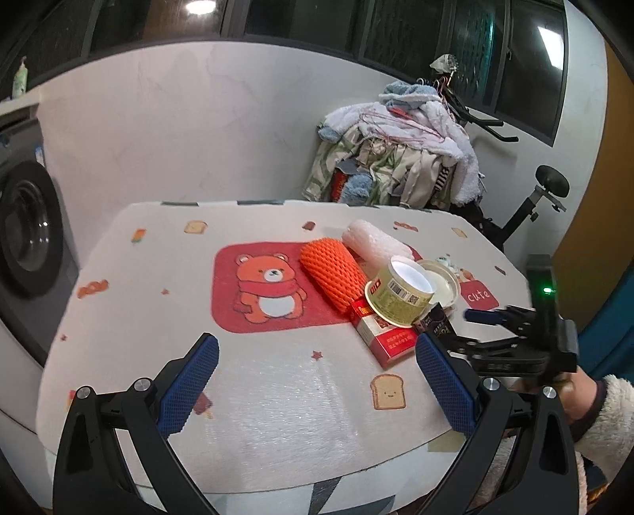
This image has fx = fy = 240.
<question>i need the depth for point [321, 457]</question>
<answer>17.4cm</answer>
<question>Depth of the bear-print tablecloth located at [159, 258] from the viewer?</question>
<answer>33.5cm</answer>
